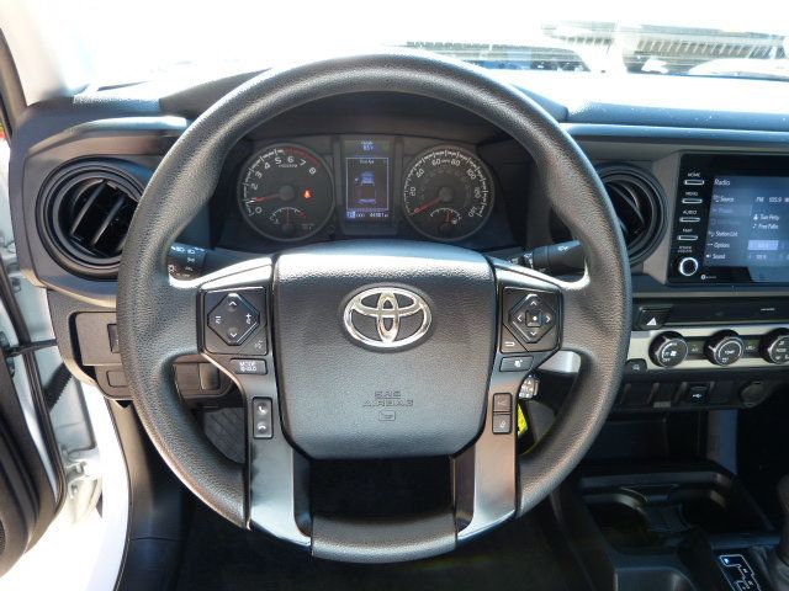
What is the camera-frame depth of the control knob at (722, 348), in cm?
56.0
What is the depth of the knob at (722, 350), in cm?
56.0
